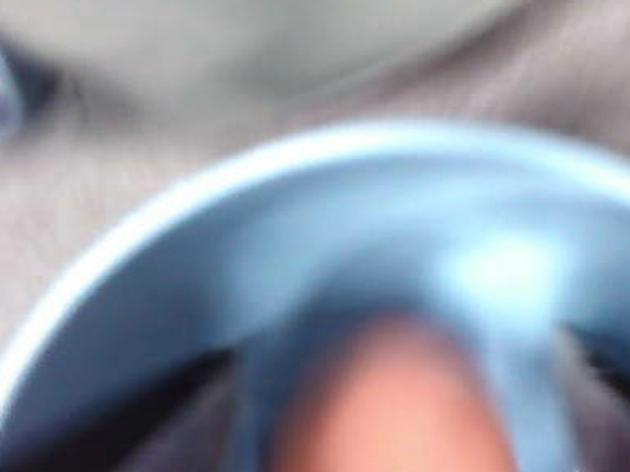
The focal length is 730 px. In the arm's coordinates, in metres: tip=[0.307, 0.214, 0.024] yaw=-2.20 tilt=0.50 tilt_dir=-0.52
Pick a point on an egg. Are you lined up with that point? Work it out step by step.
Egg: pixel (388, 466)
Where the gripper would land: (403, 363)
Error right in the image ≈ -0.001 m
Error up in the image ≈ -0.013 m
Image right, in the arm's axes = (cos(yaw), sin(yaw)) = (cos(-2.20), sin(-2.20)) = (-0.589, -0.808)
Image up, in the arm's axes = (-sin(yaw), cos(yaw)) = (0.808, -0.589)
Move = error right × image right + error up × image up = -0.001 × (-0.589, -0.808) + (-0.013) × (0.808, -0.589) = (-0.010, 0.008) m
New position = tip + move = (0.307, 0.214) + (-0.010, 0.008) = (0.297, 0.222) m
Length of the move = √((-0.010)² + 0.008²) = 0.013 m
Lined up (within 0.02 m)? 0.013 < 0.02, so yes
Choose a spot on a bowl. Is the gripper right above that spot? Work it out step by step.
Bowl: pixel (133, 321)
Where the gripper would land: (403, 363)
Error right in the image ≈ -0.037 m
Error up in the image ≈ 0.007 m
Image right, in the arm's axes = (cos(yaw), sin(yaw)) = (cos(-2.20), sin(-2.20)) = (-0.589, -0.808)
Image up, in the arm's axes = (-sin(yaw), cos(yaw)) = (0.808, -0.589)
Move = error right × image right + error up × image up = -0.037 × (-0.589, -0.808) + 0.007 × (0.808, -0.589) = (0.027, 0.026) m
New position = tip + move = (0.307, 0.214) + (0.027, 0.026) = (0.334, 0.240) m
Length of the move = √(0.027² + 0.026²) = 0.037 m
Lined up (within 0.02 m)? 0.037 ≥ 0.02, so no
